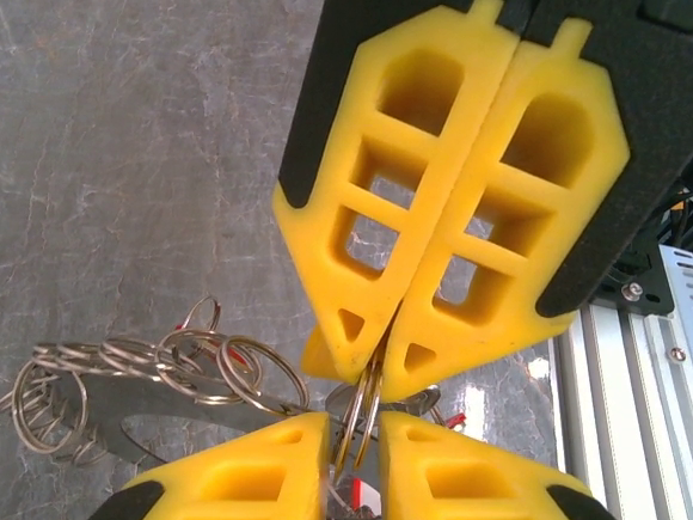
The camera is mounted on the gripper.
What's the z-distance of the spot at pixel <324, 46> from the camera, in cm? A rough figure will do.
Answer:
6 centimeters
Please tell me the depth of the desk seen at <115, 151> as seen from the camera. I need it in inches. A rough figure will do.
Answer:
14 inches
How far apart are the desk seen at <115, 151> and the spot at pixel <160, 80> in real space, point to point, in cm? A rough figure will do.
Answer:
9 centimeters
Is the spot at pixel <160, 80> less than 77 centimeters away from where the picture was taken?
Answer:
Yes
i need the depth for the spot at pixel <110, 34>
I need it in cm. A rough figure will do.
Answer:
42 centimeters
